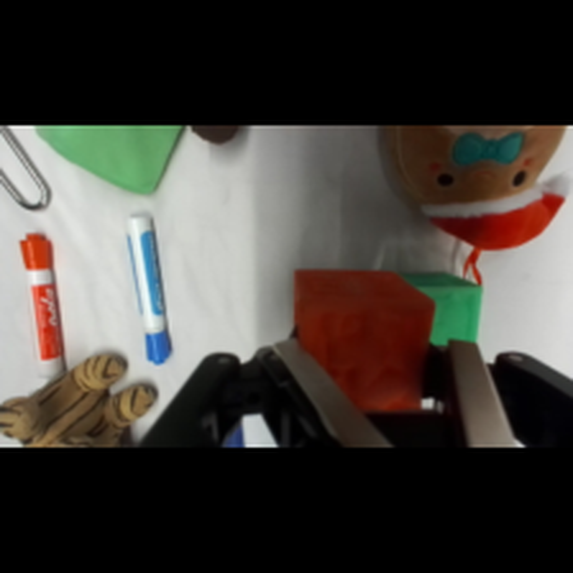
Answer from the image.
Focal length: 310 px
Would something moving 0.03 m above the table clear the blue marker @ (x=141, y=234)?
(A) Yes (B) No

(A)

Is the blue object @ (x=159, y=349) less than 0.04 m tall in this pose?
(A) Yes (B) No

(A)

